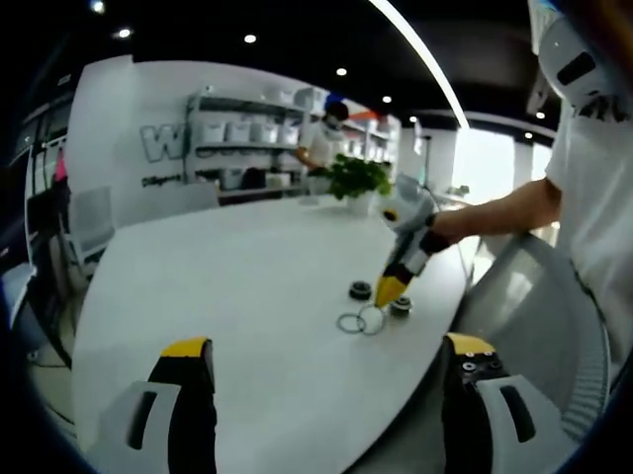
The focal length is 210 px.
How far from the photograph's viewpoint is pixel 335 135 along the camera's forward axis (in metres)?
1.764

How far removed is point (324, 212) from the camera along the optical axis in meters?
1.047

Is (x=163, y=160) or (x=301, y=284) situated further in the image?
(x=163, y=160)

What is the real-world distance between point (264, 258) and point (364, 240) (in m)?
0.334

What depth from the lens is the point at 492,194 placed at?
11.993 feet

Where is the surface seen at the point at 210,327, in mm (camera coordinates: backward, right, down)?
(-268, -173, 131)

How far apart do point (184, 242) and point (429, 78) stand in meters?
4.567

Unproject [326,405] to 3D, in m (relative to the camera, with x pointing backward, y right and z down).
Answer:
(-0.174, 0.004, 0.175)

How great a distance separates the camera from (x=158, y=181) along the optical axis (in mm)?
1859

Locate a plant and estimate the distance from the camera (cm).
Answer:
(356, 178), 95.2 cm

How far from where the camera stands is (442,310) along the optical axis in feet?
1.089

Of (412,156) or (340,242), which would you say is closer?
(340,242)

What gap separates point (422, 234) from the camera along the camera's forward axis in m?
0.275

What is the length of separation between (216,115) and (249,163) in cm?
87.6

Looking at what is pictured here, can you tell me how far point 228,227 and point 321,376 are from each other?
2.235 ft

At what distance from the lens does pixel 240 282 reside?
1.301 ft

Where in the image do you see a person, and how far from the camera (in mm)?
(326, 134), 1749 mm

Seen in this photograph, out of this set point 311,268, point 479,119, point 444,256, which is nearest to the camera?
point 311,268

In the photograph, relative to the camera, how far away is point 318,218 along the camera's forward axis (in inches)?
36.32
